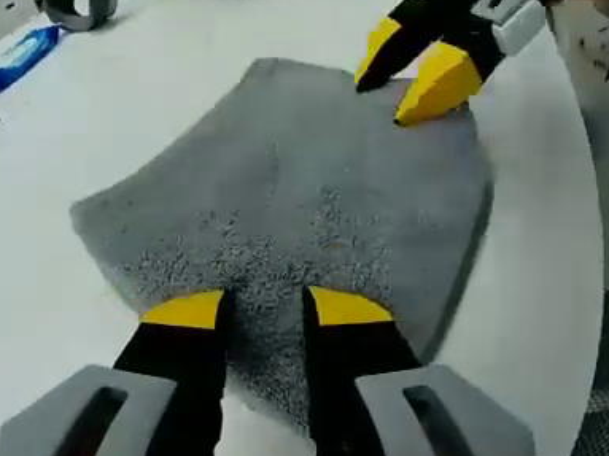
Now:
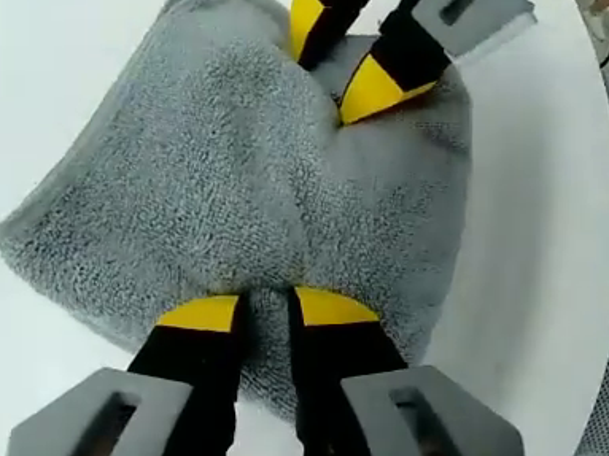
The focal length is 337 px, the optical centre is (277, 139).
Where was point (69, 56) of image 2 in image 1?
[113, 108]
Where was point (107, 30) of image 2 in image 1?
[143, 94]
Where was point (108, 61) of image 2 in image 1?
[139, 112]
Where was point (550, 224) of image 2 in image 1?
[486, 235]
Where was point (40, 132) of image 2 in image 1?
[82, 152]
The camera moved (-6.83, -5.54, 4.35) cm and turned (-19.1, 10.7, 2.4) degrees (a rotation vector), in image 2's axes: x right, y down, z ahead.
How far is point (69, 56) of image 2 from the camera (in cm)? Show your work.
Match in image 1: (113, 108)
Lens distortion: too large to triangulate
Depth by eye ≈ 19.6 cm
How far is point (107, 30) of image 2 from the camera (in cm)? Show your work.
Match in image 1: (143, 94)
Lens distortion: too large to triangulate
Depth by eye ≈ 20.5 cm
